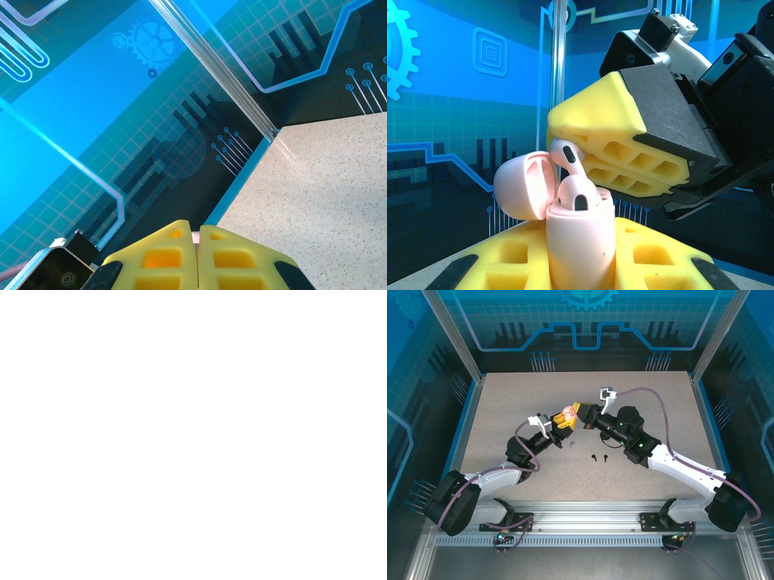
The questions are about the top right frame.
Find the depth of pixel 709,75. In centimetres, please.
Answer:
12.9 centimetres.
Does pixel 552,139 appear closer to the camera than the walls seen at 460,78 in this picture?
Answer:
Yes.
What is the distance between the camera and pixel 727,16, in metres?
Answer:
0.612 metres.
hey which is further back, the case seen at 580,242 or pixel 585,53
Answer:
Pixel 585,53.
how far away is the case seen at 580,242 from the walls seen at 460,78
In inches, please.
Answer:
24.9 inches.
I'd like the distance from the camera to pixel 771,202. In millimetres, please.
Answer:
130 millimetres.
